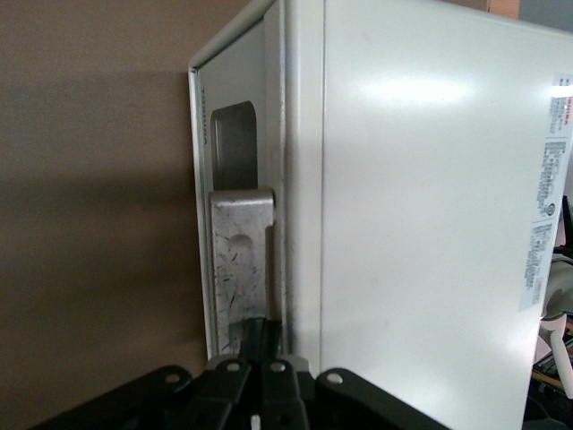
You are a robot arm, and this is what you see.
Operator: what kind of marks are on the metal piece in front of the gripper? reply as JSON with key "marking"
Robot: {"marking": "dark scratches and scuffs"}
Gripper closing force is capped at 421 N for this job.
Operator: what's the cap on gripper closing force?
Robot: 421 N
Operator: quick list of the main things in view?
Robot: white appliance-like box, metal bracket, black gripper, brown surface
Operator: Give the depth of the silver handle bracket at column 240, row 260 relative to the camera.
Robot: 14.2 cm or so.
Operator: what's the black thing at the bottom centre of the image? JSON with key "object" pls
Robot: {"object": "robot gripper"}
